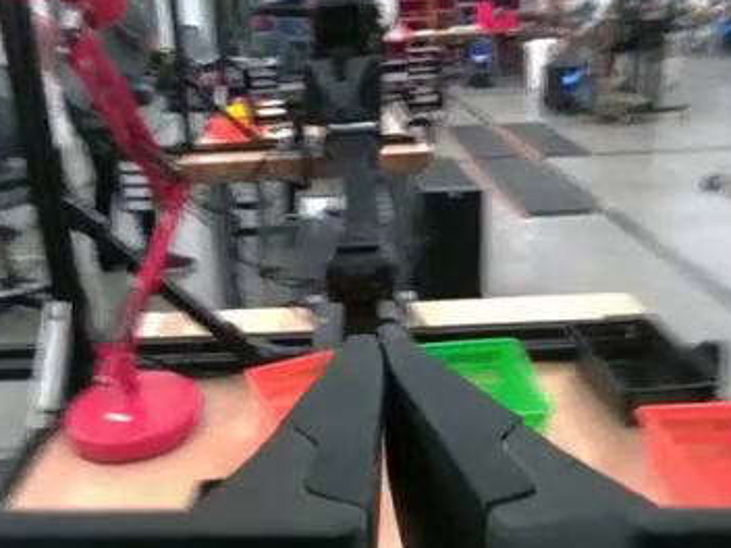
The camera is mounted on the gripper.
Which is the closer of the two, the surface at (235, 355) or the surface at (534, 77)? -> The surface at (235, 355).
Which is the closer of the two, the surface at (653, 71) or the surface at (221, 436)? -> The surface at (221, 436).
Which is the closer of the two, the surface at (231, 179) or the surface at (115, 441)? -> The surface at (115, 441).
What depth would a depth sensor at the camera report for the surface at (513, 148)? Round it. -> 16 ft.
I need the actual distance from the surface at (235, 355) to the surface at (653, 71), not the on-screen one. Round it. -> 18 ft.
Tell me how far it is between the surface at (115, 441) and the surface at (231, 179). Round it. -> 4 ft.
